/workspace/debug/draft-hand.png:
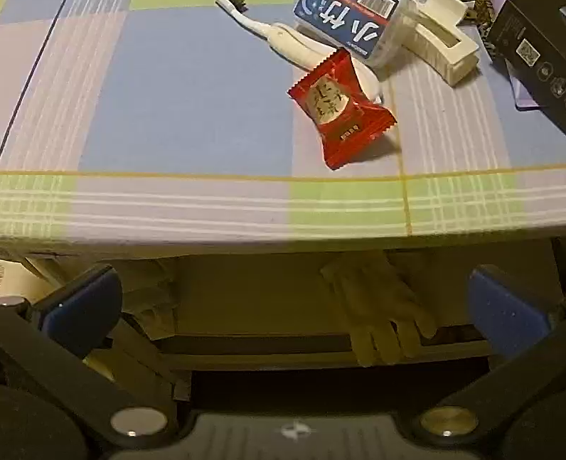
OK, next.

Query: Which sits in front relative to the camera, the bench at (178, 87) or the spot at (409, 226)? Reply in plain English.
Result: The spot at (409, 226) sits closer.
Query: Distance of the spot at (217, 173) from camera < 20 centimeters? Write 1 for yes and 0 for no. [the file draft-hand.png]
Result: 0
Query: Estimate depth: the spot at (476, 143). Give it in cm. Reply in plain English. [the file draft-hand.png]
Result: About 31.9 centimeters from the camera.
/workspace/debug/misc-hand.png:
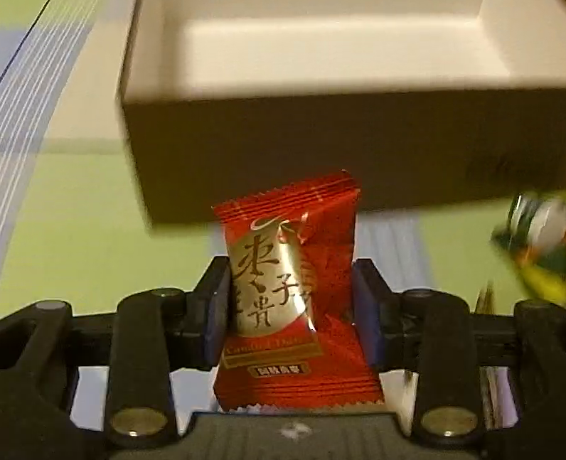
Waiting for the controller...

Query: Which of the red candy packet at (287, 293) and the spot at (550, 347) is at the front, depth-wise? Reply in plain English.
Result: I'd say the spot at (550, 347).
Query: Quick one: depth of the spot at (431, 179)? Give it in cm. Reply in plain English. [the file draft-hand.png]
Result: Estimated at 31.0 centimeters.
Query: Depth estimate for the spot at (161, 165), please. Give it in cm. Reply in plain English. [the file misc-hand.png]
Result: I'd estimate 28.5 centimeters.
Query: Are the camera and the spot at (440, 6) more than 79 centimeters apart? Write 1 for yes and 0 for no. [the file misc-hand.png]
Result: 0
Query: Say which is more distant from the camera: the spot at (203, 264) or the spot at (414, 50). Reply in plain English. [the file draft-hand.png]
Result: The spot at (203, 264) lies farther out.
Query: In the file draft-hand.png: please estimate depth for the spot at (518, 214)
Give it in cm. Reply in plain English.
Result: 29.7 centimeters or so.
